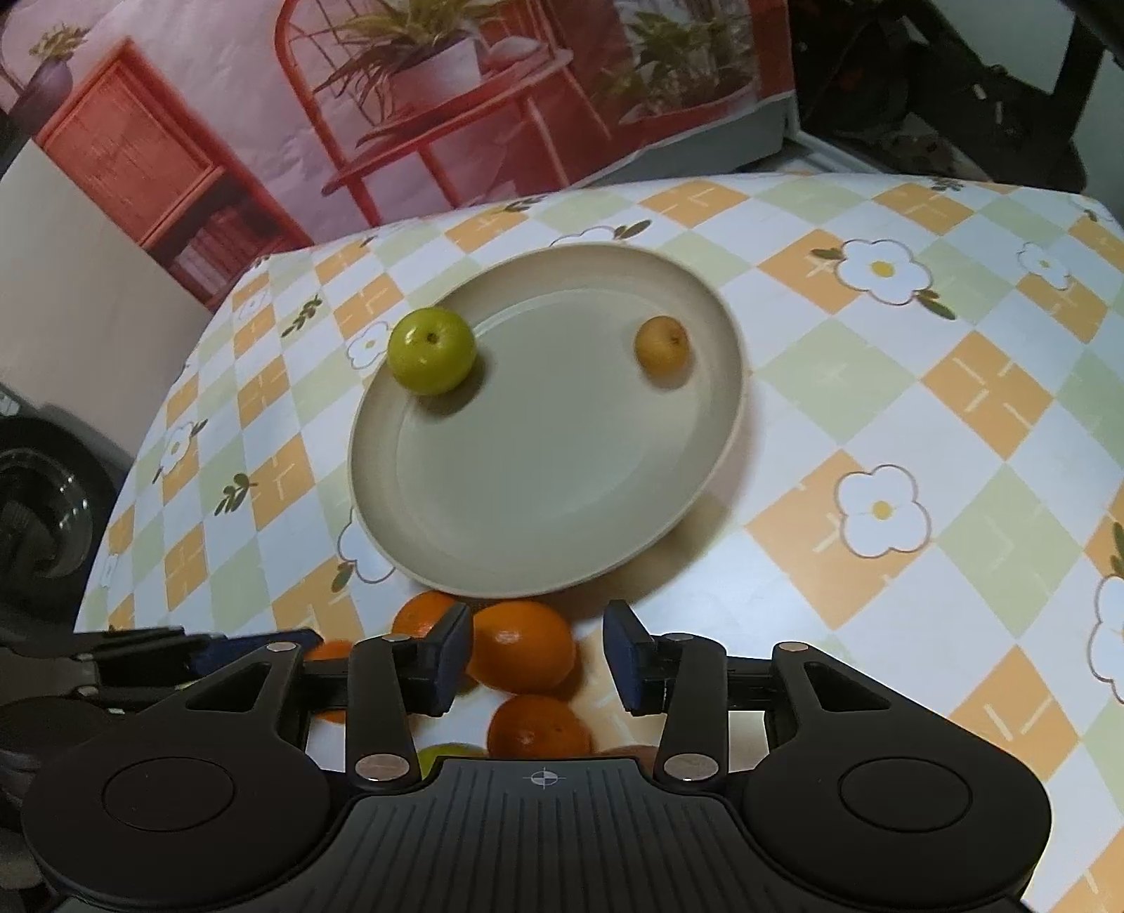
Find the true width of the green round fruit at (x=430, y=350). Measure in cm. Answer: about 4.7 cm
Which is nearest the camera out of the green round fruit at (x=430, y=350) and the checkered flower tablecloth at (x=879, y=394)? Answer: the checkered flower tablecloth
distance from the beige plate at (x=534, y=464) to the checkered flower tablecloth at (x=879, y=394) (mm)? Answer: about 163 mm
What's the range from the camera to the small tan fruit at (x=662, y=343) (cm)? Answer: about 22.0 cm
